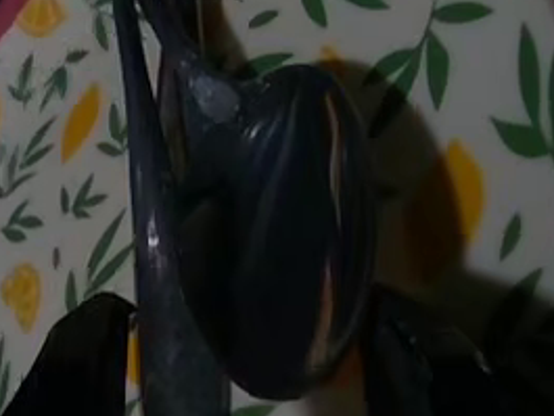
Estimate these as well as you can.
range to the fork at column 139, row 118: 15.0 cm.
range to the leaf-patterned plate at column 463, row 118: 13.0 cm.
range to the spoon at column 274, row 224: 11.2 cm.
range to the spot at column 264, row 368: 11.4 cm.
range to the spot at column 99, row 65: 20.9 cm.
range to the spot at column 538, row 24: 12.2 cm.
